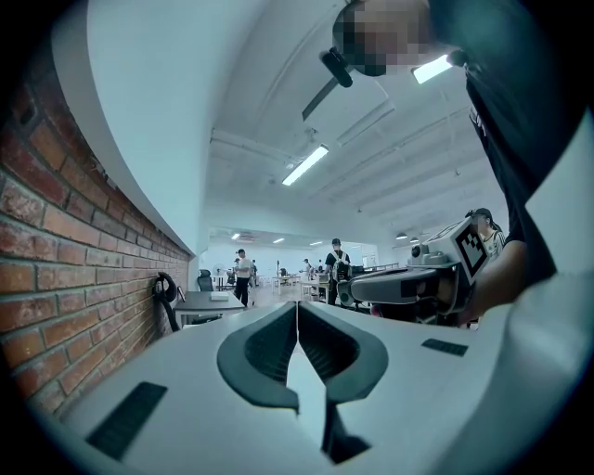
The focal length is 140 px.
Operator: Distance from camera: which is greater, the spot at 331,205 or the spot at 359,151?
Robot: the spot at 331,205
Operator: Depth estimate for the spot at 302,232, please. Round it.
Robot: 402 cm
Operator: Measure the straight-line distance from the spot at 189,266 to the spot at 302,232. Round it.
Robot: 289 cm
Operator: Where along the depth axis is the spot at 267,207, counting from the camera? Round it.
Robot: 355 cm
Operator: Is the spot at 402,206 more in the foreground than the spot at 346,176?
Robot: no
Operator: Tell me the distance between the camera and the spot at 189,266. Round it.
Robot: 233 cm
